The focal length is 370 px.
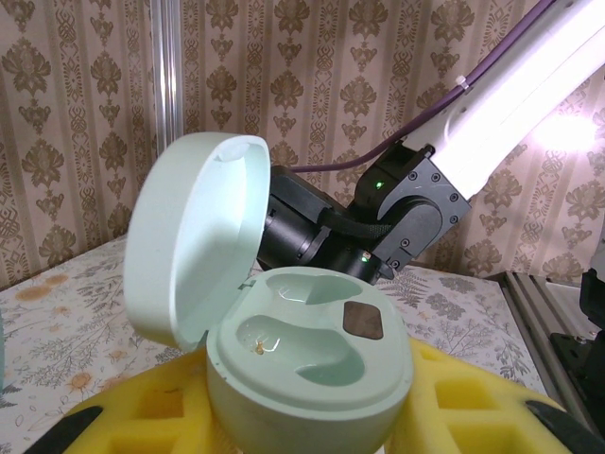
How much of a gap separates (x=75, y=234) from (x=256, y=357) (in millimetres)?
689

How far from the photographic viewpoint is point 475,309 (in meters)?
0.566

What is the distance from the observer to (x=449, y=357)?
0.076 meters

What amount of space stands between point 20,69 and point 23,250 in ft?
0.839

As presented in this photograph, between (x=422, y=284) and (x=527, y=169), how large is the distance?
276 millimetres

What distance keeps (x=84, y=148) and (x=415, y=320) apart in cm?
60.2

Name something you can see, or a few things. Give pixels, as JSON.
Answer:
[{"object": "open mint-green charging case", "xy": [312, 374]}]

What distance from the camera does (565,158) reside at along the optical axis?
0.623 metres

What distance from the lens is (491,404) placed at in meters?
0.063

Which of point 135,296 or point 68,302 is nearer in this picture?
point 135,296

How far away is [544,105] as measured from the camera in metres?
0.261

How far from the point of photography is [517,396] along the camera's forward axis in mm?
62

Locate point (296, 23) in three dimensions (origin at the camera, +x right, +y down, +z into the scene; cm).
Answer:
(-1.7, -37.8, 67.6)

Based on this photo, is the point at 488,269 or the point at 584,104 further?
the point at 488,269

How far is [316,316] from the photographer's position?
78mm

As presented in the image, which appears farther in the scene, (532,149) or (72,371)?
(532,149)

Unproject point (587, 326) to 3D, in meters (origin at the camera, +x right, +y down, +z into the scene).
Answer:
(0.419, 0.148, 0.542)

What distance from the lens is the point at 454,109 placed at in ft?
0.883
